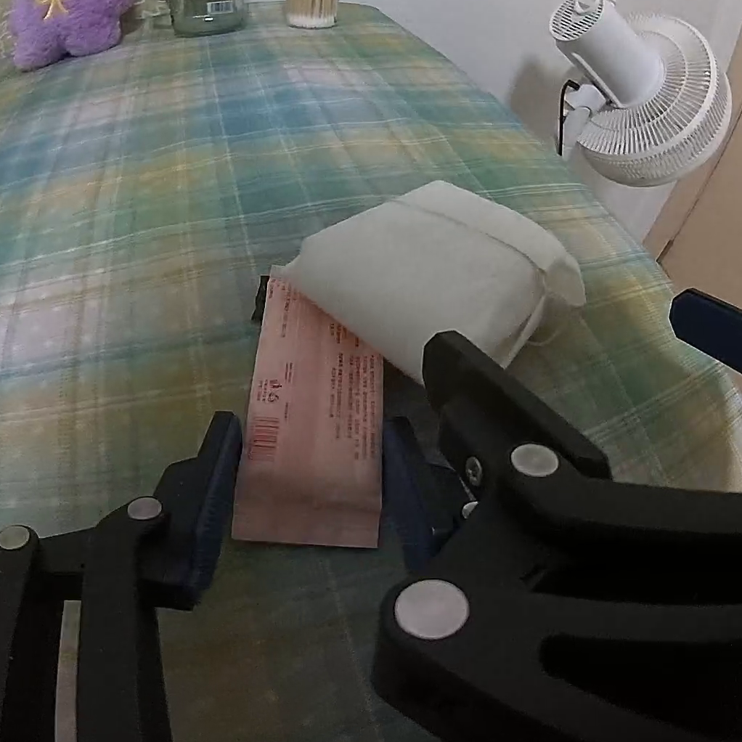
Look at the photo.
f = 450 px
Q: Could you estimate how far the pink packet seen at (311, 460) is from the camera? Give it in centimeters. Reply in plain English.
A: The pink packet seen at (311, 460) sits 11.5 centimeters from the camera.
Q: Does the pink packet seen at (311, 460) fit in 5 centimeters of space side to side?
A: Yes.
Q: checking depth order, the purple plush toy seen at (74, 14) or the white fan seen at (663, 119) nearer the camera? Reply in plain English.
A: Comparing the purple plush toy seen at (74, 14) with the white fan seen at (663, 119), the nearer to the camera is the purple plush toy.
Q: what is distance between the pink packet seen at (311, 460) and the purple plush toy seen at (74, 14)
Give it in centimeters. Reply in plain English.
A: As the crow flies, the pink packet seen at (311, 460) to the purple plush toy seen at (74, 14) is 44.5 centimeters.
